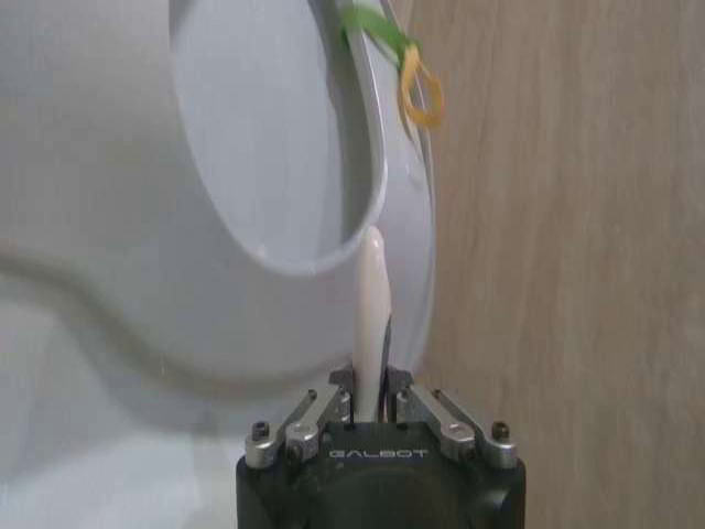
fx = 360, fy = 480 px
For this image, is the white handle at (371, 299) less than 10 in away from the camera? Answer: yep
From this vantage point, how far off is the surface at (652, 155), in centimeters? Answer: Roughly 53.6 cm from the viewpoint.
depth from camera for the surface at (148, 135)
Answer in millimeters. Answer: 211 mm from the camera.
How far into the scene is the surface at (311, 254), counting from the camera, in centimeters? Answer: It's about 36.1 cm away.
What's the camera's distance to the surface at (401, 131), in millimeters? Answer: That's 402 mm.
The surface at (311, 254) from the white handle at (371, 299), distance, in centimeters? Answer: The distance is about 18.5 cm.
